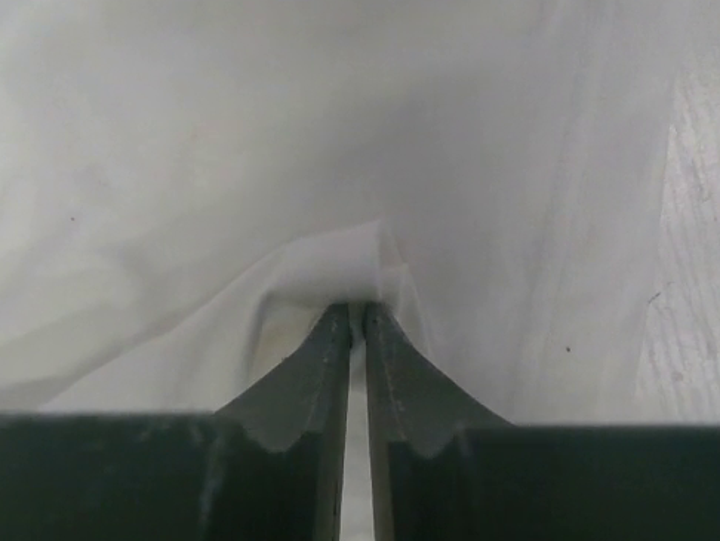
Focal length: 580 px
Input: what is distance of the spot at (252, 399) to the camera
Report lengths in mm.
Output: approximately 85 mm
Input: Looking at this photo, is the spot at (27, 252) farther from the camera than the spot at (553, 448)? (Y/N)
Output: Y
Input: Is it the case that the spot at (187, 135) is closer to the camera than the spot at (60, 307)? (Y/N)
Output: Y
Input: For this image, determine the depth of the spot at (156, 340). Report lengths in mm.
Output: approximately 176 mm
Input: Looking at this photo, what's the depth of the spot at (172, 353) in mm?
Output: approximately 175 mm
